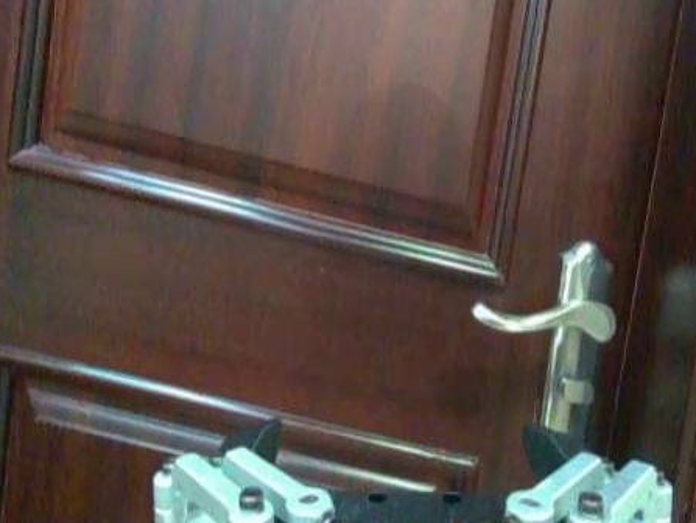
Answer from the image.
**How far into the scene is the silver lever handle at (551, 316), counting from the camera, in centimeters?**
39.1 cm

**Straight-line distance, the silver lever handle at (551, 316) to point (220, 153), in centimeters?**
29.8 cm

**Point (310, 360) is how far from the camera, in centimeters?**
45.0 cm

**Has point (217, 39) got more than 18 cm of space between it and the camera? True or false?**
true

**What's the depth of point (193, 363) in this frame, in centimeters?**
45.6 cm

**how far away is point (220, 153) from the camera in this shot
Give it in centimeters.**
44.7 cm

